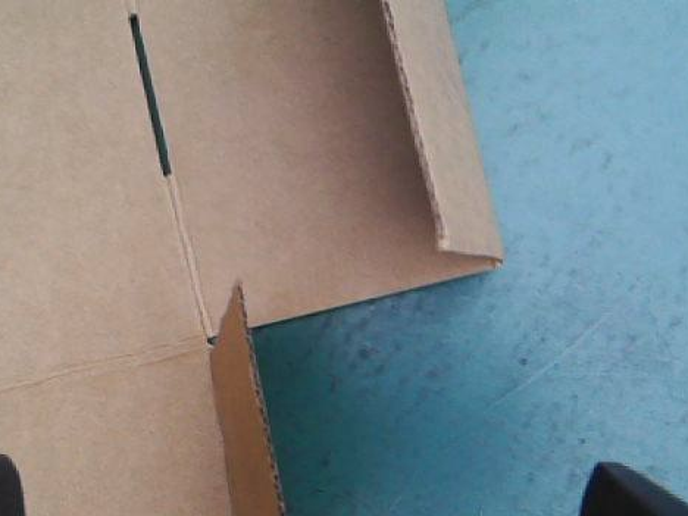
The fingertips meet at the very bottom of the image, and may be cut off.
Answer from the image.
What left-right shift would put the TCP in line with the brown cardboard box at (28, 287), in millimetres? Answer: Left: 99 millimetres
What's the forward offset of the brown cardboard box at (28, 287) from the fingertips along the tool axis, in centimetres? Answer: 15.2 centimetres
